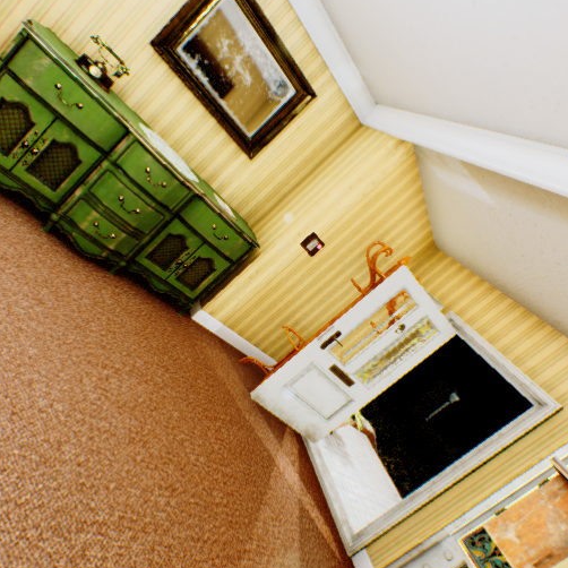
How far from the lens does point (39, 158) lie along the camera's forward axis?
295 cm

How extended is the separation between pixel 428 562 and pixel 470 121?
368 cm

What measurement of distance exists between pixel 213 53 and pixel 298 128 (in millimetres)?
1135

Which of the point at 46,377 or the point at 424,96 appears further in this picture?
the point at 424,96

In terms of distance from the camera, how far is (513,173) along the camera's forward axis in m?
2.49

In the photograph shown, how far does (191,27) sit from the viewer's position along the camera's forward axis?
3404mm

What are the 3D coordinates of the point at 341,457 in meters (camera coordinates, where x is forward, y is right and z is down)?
(4.86, 0.78, 2.37)

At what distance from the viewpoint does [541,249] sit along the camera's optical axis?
9.68 ft

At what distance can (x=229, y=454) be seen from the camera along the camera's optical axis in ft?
9.75

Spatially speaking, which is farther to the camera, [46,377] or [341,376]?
[341,376]

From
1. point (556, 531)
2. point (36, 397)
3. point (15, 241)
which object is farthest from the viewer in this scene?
point (15, 241)

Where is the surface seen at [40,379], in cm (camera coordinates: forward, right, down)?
(208, -140, 55)

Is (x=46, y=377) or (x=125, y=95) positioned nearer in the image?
(x=46, y=377)

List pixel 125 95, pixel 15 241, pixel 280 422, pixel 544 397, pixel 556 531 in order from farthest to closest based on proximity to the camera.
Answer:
pixel 280 422 > pixel 125 95 > pixel 544 397 > pixel 15 241 > pixel 556 531

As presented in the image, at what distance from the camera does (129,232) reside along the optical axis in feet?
10.9

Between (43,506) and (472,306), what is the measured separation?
4.06 m

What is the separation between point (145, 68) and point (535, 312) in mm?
4423

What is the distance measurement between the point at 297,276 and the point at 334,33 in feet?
8.37

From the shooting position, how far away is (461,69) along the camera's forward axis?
99.3 inches

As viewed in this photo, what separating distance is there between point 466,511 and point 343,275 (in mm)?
2717

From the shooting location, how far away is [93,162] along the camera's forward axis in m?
3.05

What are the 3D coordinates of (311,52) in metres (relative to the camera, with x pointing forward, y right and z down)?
(3.83, 0.29, -2.40)

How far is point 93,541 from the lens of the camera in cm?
168
